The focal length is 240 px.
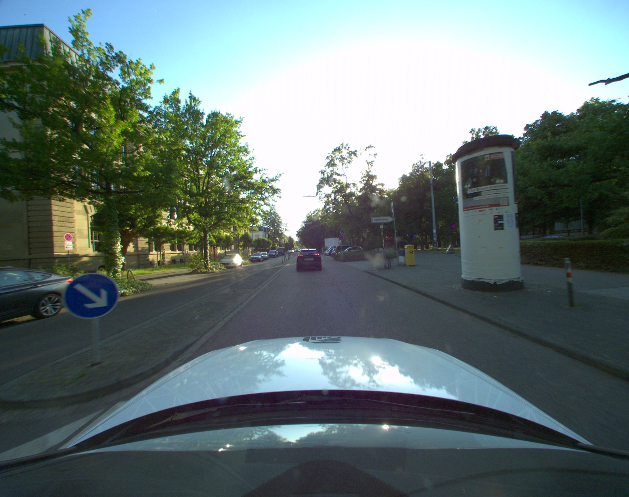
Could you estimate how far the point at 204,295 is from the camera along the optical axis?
27.9 feet

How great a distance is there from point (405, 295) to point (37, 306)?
10378 millimetres

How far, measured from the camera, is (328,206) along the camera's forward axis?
38.6m

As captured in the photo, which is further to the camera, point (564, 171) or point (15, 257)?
point (15, 257)

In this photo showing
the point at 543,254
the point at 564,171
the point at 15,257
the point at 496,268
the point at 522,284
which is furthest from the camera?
the point at 15,257

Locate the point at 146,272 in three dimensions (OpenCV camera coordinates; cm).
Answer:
(-1509, 223, 2058)

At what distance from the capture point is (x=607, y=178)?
14.3 meters

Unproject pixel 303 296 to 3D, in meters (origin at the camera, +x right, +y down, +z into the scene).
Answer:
(-0.49, 1.55, 7.42)

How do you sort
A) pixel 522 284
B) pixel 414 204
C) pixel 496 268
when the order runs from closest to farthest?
pixel 496 268, pixel 522 284, pixel 414 204

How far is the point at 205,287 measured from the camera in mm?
10595

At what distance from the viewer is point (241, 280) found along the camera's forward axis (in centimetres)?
1274

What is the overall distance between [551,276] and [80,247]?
31.0 m

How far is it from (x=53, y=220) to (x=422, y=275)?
26.5 m

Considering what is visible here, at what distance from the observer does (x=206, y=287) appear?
10758 millimetres

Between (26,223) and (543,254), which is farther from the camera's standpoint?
(26,223)

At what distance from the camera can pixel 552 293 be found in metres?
5.69

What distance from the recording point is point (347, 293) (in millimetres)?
7763

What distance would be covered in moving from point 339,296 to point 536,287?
528 centimetres

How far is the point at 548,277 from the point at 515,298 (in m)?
3.31

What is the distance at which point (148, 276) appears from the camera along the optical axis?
18.1m

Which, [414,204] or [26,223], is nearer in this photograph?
[26,223]

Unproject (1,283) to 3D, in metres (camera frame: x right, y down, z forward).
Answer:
(-7.80, 0.89, 5.78)

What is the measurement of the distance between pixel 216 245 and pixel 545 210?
45203 millimetres
